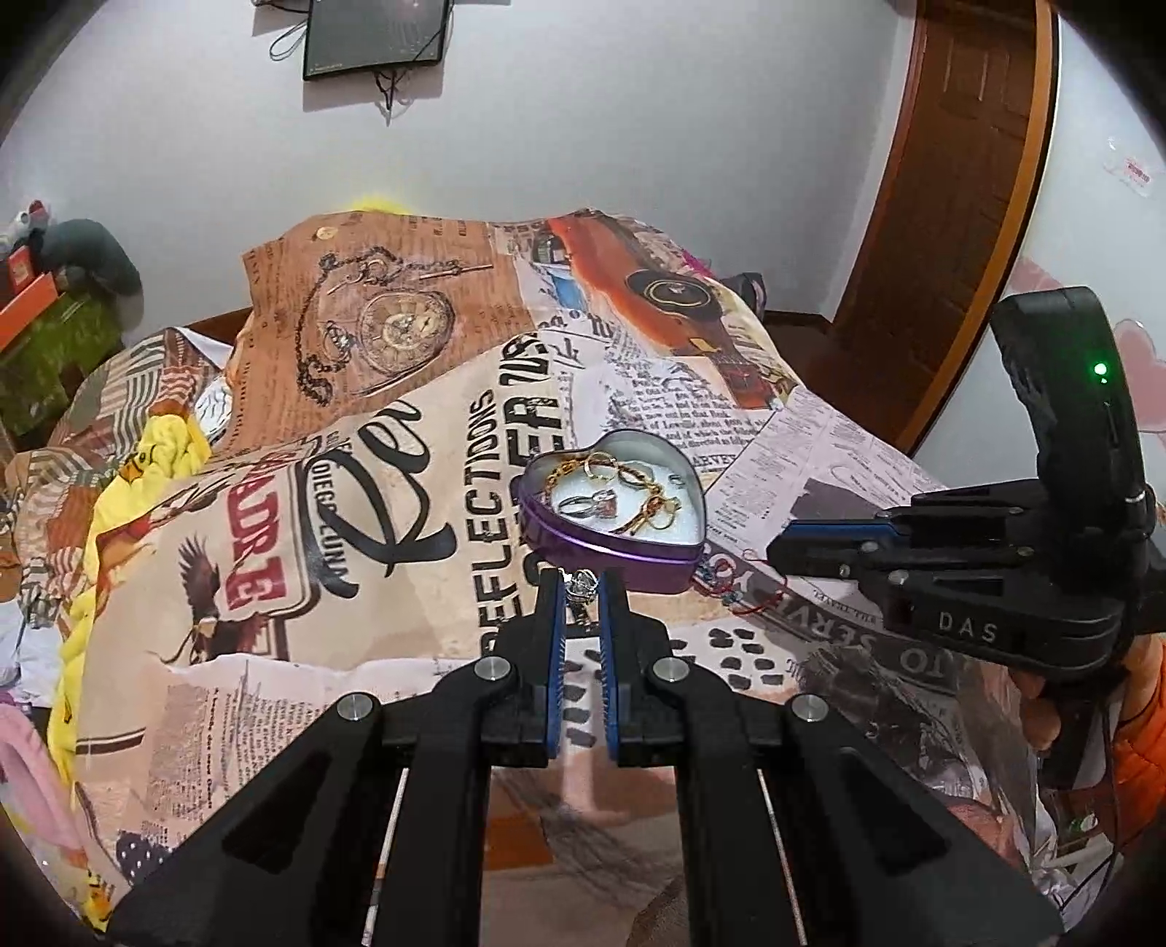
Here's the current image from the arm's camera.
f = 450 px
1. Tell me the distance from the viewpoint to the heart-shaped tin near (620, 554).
roughly 211 mm
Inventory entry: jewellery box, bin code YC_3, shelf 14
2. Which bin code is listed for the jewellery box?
YC_3
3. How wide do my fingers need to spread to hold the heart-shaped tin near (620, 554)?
roughly 99 mm
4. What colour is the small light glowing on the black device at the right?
Green
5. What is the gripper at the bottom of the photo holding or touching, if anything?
It is holding a small silver-coloured ring between its jaws.
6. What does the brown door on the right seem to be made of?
Wood
